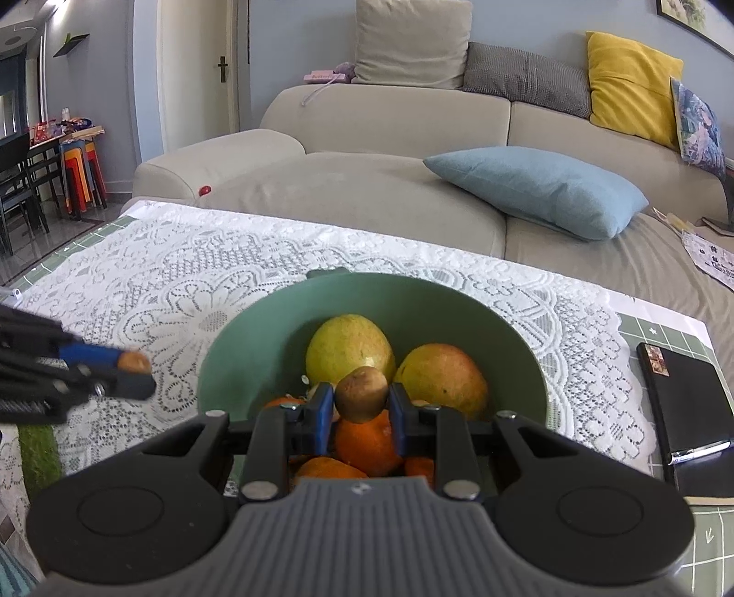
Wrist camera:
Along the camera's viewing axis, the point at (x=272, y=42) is 1236 mm out.
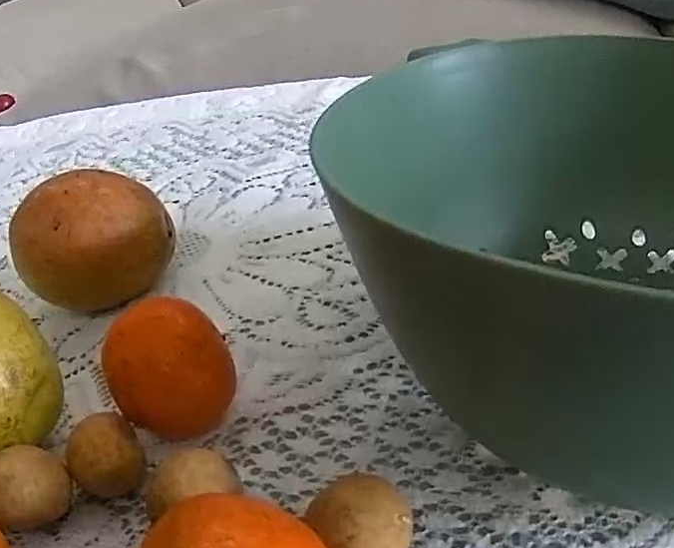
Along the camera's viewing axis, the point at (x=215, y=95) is 587 mm out.
